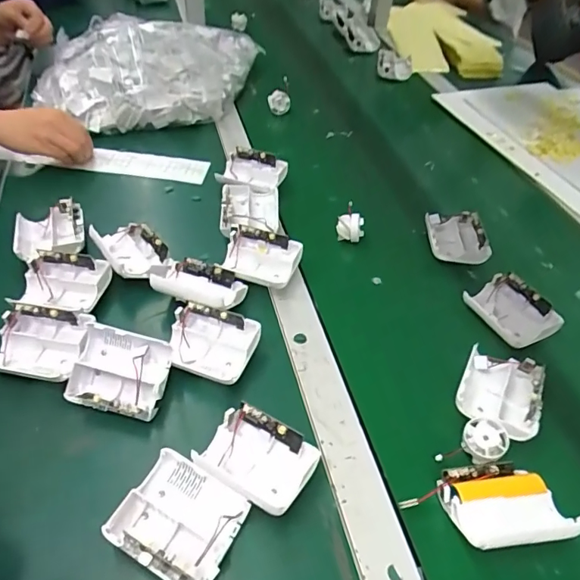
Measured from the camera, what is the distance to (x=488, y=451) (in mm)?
375

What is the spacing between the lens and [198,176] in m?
0.655

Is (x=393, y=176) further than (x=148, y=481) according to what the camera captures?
Yes

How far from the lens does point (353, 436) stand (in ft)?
1.296

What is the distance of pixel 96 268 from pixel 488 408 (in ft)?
1.333

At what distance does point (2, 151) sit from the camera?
1.970ft

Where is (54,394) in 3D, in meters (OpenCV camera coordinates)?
(-0.203, 0.089, 0.392)

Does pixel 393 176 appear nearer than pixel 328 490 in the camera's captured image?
No

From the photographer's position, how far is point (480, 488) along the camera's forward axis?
0.353 meters

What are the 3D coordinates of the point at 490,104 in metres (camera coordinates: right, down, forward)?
(0.383, -0.355, 0.871)

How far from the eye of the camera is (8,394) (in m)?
0.386

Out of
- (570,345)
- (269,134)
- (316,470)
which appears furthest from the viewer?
(269,134)

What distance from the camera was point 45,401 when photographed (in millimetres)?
387

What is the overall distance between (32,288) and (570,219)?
26.86 inches

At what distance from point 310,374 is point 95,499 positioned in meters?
0.206

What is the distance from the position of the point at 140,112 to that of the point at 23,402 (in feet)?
1.537

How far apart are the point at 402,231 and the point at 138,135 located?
429 mm

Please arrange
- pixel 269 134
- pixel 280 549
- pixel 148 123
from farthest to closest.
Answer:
pixel 269 134, pixel 148 123, pixel 280 549

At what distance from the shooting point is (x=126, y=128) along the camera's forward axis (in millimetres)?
700

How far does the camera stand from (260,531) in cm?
33.7

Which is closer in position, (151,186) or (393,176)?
(151,186)

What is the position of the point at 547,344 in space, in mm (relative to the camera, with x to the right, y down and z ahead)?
(272, 57, 482)

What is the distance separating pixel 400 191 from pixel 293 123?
0.867ft
